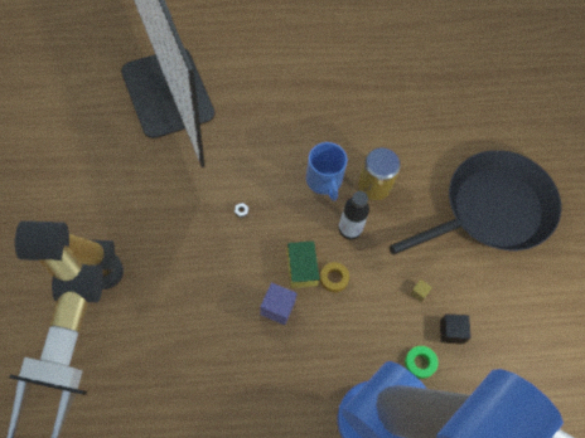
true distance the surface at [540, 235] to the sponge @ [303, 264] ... 51 cm.
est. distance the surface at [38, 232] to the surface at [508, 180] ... 103 cm.
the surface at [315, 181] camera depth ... 150 cm.
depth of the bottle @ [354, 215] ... 140 cm.
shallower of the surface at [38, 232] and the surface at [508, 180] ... The surface at [38, 232].
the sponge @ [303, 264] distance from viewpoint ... 143 cm.
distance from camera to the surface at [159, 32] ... 135 cm.
